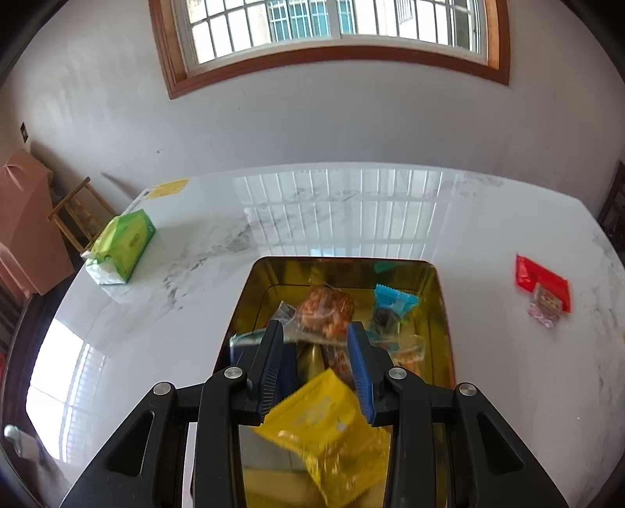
Operator: What's the camera depth reading for the spot at pixel x=292, y=85? Round it.
Robot: 30 inches
Operator: How far back from the lens is the spot at pixel x=493, y=401? Round it.
Robot: 6 inches
Operator: Length of the straight line joining the spot at pixel x=214, y=360 and the spot at pixel x=493, y=401? Round it.
Robot: 11 inches
Operator: At what distance from the camera does the spot at pixel x=463, y=275 appear? Round it.
Robot: 10 inches
Operator: By how much does the camera's distance to the spot at pixel x=214, y=360 exceed its distance to the spot at pixel x=303, y=362? Round it.
Robot: 2 inches
Operator: What's the distance to the spot at pixel x=278, y=173 from the camera position? Round it.
Robot: 18 inches
Operator: Can you tell if the spot at pixel x=267, y=431 is more than 4 inches away from the camera? Reply YES or NO.
Robot: YES
Operator: Please compute the straight-line distance between the spot at pixel x=303, y=362 and the spot at pixel x=292, y=85. Round it.
Robot: 39 inches
